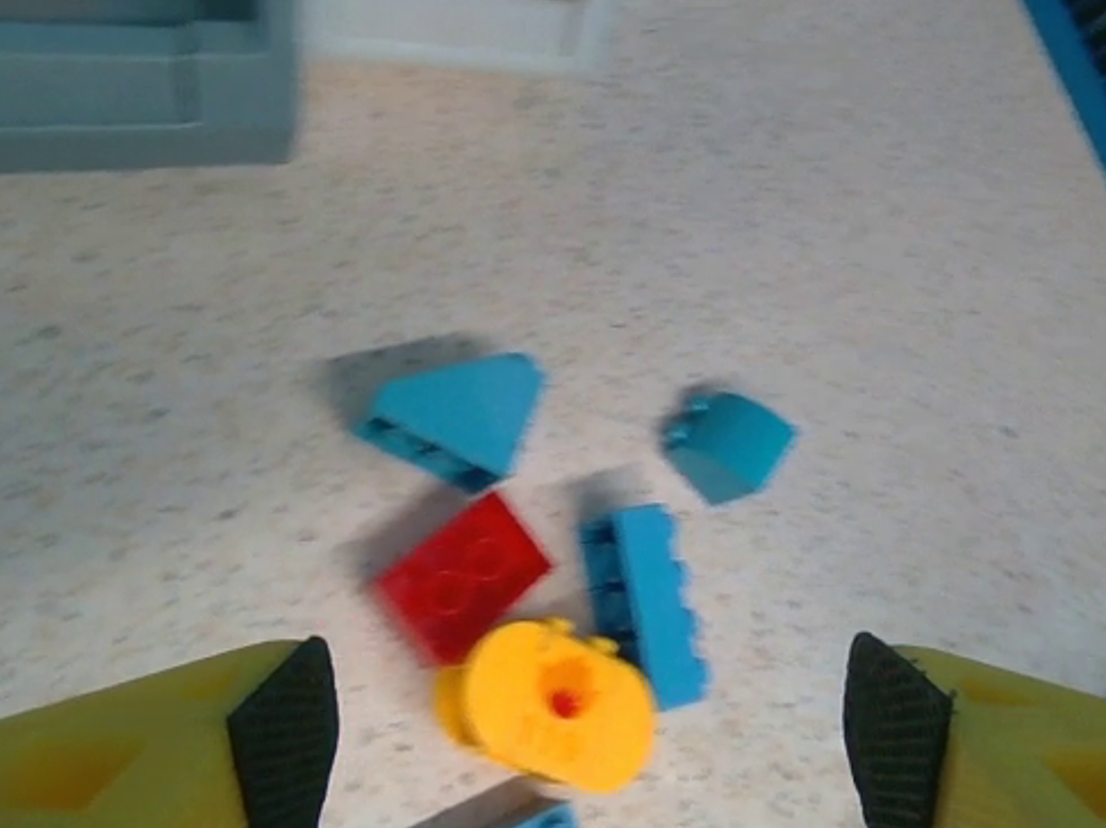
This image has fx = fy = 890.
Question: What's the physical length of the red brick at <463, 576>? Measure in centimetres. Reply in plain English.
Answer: About 4.8 centimeters, I think.

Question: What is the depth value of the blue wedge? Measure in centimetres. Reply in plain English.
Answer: Roughly 27.2 centimeters from the viewpoint.

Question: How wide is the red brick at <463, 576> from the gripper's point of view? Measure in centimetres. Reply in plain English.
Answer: About 3.3 centimeters.

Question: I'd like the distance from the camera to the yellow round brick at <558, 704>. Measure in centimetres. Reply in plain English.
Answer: About 25.7 centimeters.

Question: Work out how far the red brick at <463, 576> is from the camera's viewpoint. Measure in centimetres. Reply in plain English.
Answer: About 26.7 centimeters.

